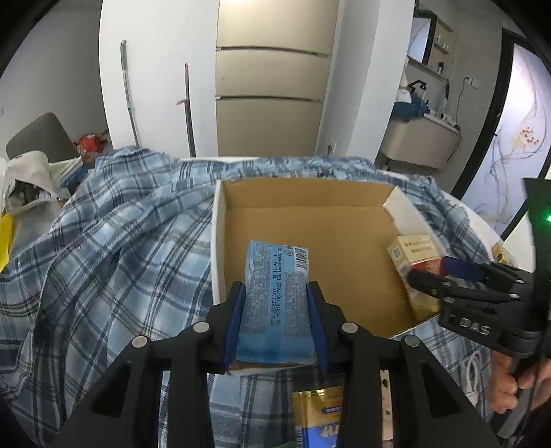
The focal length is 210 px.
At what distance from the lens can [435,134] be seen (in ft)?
3.560

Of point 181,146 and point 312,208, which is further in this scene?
point 181,146

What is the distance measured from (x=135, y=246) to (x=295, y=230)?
0.582 ft

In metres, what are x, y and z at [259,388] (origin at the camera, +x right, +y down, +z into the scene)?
(-0.011, 0.112, 0.122)

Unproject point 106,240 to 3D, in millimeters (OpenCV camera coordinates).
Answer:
(-179, 8, 172)

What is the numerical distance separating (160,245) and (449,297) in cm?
26.9

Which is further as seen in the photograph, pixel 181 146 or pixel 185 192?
pixel 181 146

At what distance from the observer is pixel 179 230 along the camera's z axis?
21.6cm

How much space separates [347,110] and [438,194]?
1043 mm

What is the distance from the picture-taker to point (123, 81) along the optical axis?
0.875 meters

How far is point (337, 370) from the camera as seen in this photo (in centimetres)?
6.2

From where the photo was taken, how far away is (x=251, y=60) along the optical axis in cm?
68.9

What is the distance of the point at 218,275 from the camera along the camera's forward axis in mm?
145

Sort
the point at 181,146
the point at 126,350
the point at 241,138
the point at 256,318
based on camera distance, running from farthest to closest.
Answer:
the point at 181,146 → the point at 241,138 → the point at 256,318 → the point at 126,350

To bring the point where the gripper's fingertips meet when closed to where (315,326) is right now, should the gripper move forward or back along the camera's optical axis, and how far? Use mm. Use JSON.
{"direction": "back", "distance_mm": 44}

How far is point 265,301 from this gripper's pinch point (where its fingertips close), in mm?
25

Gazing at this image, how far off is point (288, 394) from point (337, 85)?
1591 mm

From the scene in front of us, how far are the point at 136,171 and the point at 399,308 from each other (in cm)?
39.2

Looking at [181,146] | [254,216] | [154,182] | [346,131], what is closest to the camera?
[254,216]

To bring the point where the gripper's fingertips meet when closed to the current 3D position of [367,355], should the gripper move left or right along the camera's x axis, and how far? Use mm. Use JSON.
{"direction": "right", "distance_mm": 32}

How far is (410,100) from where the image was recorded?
0.922 metres

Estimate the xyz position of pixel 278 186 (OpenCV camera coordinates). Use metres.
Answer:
(0.003, -0.052, 0.234)

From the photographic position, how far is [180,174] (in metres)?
0.286

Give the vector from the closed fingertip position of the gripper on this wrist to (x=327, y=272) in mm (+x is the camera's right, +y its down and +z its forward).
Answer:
(51, 4, 69)

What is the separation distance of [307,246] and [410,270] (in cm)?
10.9

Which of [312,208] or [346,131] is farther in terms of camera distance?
[346,131]

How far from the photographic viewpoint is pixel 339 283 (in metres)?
0.192
